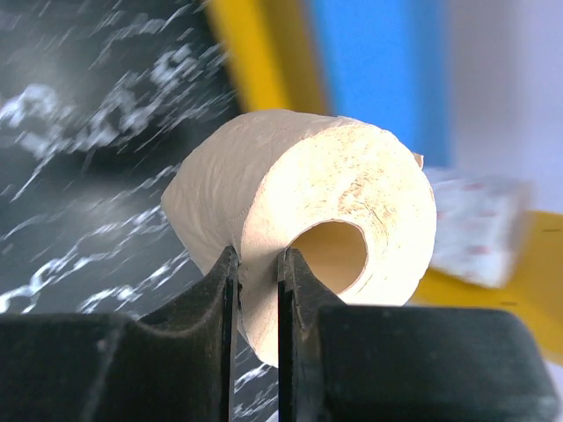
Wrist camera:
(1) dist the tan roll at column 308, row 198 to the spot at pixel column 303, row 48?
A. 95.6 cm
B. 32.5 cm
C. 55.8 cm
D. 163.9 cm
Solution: B
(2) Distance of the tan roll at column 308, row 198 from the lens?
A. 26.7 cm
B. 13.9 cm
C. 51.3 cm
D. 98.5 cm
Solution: B
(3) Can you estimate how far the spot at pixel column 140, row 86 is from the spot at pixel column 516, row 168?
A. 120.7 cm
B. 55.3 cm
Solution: B
